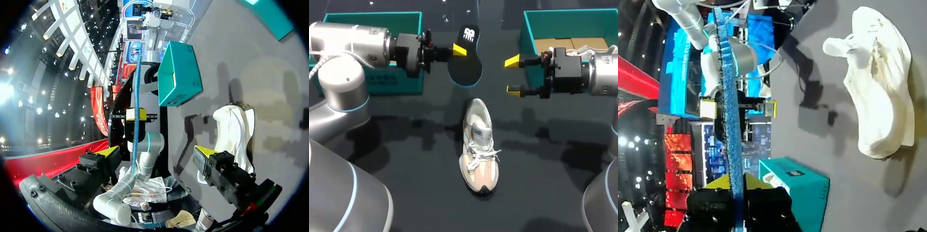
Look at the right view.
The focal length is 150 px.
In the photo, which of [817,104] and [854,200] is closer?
[854,200]

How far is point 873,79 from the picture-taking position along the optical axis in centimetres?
17.7

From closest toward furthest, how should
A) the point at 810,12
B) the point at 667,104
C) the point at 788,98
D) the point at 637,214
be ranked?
the point at 810,12 → the point at 788,98 → the point at 667,104 → the point at 637,214

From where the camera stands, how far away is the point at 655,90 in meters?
3.599

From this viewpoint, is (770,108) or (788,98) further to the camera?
(788,98)

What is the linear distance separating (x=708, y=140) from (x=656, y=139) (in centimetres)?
218.0

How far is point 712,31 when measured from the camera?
482mm

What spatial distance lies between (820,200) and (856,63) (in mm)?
401

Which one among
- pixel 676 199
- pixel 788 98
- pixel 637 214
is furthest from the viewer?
pixel 676 199

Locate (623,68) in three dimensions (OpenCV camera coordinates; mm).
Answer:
(-3532, -1216, 2254)

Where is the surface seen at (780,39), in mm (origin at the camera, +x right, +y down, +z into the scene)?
(195, -1391, 2568)

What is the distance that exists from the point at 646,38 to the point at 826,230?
6.127 meters

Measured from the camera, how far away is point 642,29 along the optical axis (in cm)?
308.4

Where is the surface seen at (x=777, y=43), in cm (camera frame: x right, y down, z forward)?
(13.9, -133.7, 264.5)

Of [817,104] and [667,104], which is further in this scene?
[667,104]

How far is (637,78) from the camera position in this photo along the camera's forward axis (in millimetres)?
2804

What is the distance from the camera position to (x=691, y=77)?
2.473 m

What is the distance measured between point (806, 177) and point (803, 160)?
0.134 meters

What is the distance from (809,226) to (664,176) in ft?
21.974

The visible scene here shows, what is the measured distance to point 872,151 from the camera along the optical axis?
178 millimetres

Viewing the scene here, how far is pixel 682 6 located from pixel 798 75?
522 mm

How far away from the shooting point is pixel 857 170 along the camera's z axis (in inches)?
12.66

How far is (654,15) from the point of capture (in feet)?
11.191
